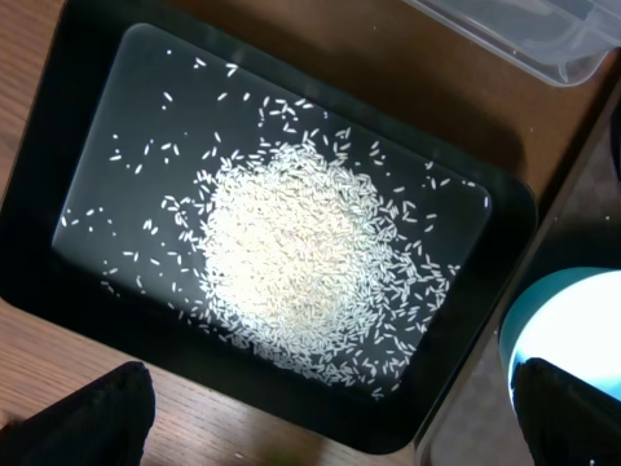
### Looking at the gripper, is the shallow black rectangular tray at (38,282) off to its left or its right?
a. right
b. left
b

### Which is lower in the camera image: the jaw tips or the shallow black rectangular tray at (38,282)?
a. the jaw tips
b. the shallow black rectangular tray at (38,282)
a

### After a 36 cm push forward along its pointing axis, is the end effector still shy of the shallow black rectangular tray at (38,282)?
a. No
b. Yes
a

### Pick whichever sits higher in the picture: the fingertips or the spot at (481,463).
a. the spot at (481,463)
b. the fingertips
b

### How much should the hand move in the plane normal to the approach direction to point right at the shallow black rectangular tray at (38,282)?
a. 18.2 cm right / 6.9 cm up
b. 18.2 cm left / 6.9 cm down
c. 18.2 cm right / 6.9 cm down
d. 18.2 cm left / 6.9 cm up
b

